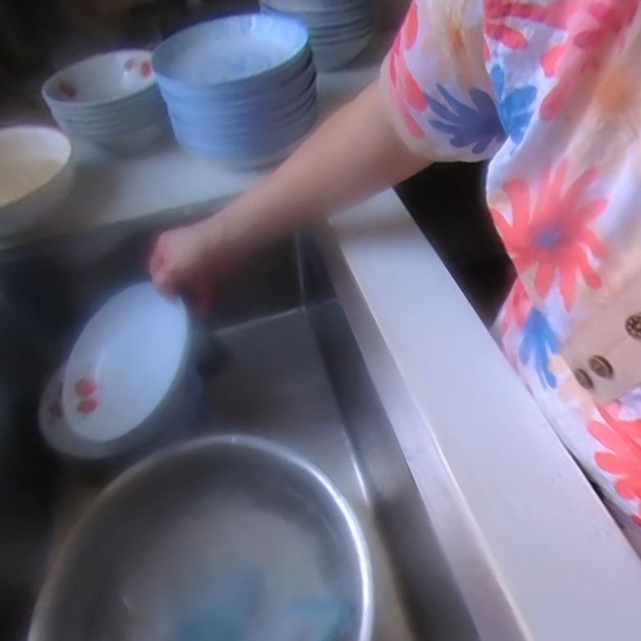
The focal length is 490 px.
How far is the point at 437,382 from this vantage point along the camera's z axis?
0.388 meters

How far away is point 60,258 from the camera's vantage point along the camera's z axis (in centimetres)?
55.6

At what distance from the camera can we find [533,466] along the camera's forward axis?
1.085 ft

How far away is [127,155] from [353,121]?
33.7 cm

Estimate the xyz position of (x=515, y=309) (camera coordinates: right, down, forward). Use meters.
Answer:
(0.152, -0.009, 0.379)

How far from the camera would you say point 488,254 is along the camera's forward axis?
941 millimetres

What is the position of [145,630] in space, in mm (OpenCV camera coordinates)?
(-146, 259, 406)

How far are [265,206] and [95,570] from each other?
349 mm

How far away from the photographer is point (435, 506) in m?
0.326

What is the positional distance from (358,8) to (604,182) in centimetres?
56.5

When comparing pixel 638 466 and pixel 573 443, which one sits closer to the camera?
pixel 638 466

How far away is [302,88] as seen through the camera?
541 mm

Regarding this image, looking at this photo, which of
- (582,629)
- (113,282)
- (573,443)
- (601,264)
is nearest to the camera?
(601,264)

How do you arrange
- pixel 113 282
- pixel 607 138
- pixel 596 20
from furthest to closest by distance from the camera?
1. pixel 113 282
2. pixel 607 138
3. pixel 596 20

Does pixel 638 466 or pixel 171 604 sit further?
pixel 171 604

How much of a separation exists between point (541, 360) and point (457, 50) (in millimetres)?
210

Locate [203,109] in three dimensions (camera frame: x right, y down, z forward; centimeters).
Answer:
(-12.3, -22.3, 51.4)

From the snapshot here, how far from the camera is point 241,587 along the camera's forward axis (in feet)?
1.439

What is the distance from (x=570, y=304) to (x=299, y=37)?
492 mm

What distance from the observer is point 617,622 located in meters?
0.276

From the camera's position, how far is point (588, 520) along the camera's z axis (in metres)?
0.304

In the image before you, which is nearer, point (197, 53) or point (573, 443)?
point (573, 443)

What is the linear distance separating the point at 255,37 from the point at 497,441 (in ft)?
1.652
